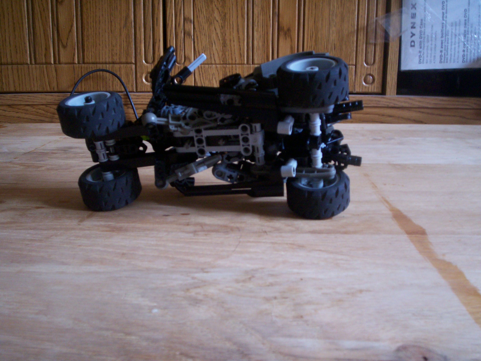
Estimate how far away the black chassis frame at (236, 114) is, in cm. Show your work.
Opposite edges: (89, 147), (360, 157)
True span ≈ 19.1 cm
Span in the image = √((360 - 89)² + (157 - 147)²) = 271 px
Focal length ≈ 500 px
Distance from the camera = focal length · true span / span in the image = 500 · 19.1 / 271 = 35.2 cm
